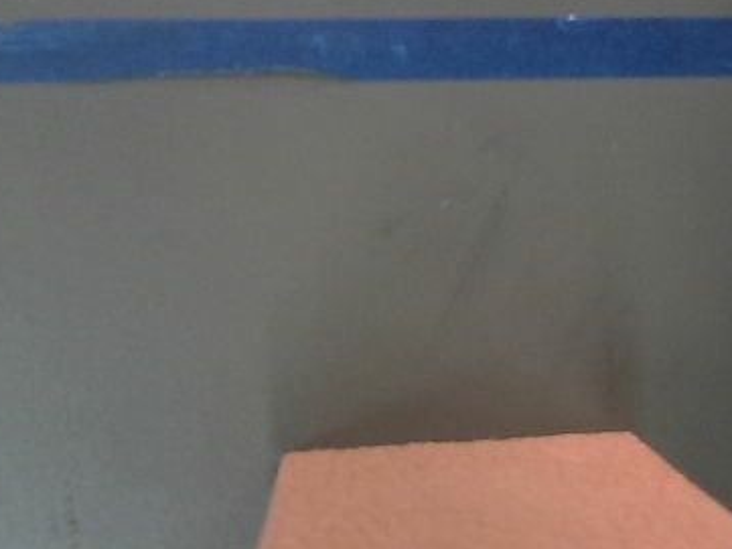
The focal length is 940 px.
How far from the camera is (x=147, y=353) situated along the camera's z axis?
0.515 feet

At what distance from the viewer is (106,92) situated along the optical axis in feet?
0.507

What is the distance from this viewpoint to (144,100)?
155 mm

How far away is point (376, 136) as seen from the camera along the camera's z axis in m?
0.155

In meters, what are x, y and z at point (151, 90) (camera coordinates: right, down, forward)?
(-0.034, -0.029, 0.155)

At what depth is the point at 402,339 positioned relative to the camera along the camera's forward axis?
0.516 feet

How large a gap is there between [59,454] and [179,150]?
5.3 centimetres

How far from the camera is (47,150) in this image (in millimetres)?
155

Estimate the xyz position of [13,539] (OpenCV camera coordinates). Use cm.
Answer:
(-5.8, 4.4, 15.9)

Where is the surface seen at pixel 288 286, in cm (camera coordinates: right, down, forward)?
(-1.2, 0.2, 15.7)

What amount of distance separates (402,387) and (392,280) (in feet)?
0.060

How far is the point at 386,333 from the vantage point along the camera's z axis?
0.516 ft

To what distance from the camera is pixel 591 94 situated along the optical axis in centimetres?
15.5

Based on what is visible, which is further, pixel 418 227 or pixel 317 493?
pixel 418 227

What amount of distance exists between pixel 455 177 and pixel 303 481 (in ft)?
0.180

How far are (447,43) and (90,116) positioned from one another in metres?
0.058

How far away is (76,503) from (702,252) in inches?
4.45

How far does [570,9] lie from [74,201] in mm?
86

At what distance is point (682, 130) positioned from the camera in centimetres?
15.6

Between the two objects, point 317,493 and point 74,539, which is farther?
point 74,539
